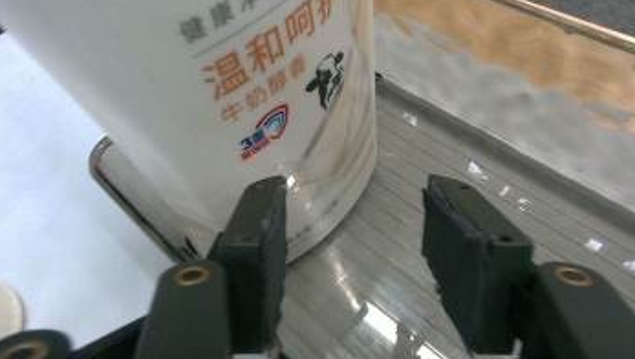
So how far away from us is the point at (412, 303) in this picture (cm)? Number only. 17.2
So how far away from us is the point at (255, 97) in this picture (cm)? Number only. 10.1
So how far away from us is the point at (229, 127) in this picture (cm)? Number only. 10.2
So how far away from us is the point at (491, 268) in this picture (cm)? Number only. 7.2
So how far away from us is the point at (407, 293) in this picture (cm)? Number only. 17.4
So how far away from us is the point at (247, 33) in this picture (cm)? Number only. 8.9
